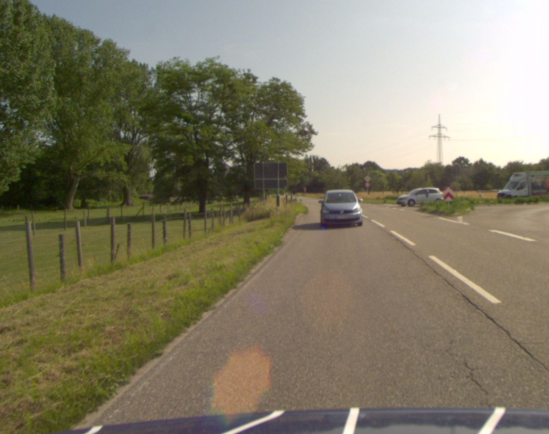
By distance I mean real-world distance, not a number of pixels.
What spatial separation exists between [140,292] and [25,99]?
6507 centimetres

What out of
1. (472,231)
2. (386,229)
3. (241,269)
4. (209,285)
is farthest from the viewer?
(386,229)

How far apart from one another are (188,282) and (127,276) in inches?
186

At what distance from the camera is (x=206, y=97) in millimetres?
50867

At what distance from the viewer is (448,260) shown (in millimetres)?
9007

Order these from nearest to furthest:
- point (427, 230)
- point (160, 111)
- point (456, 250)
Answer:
point (456, 250) → point (427, 230) → point (160, 111)

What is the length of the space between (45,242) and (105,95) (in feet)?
210

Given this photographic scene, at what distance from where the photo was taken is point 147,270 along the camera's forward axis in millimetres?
12385

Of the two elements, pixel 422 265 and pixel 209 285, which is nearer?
pixel 209 285

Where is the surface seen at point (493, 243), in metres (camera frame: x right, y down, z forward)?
(6.04, 0.77, 10.93)

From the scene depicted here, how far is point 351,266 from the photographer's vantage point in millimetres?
9008

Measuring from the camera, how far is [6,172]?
6308 centimetres

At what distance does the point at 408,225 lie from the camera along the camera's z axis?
57.5 feet

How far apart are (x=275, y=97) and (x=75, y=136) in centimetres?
4556

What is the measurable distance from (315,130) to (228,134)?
45.6ft

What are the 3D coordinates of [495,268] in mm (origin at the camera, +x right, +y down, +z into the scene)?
(4370, 1025, 7829)

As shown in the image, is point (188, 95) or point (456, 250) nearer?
point (456, 250)

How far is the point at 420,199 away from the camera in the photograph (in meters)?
35.0

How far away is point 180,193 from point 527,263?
51.8 meters

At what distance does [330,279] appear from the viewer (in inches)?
314

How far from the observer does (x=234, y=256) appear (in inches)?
454

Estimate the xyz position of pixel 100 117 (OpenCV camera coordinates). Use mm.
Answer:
(-28657, -17278, 80306)

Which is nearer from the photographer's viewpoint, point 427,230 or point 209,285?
point 209,285
